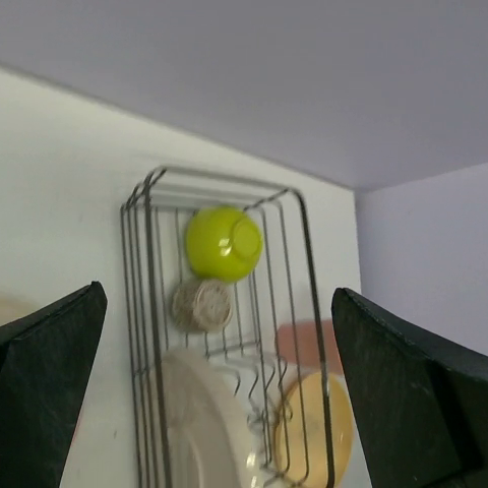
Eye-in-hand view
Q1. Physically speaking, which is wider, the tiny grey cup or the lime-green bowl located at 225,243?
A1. lime-green bowl

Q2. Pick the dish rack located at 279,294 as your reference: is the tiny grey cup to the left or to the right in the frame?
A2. left

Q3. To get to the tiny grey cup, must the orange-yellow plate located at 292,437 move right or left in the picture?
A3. left

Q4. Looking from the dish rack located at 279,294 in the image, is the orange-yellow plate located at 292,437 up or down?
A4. down

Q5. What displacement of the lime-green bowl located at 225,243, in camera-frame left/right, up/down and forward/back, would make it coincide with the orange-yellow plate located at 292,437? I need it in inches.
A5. 4.1 to the right / 12.2 down / 5.5 forward

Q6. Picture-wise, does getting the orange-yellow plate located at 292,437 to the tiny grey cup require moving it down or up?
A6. up

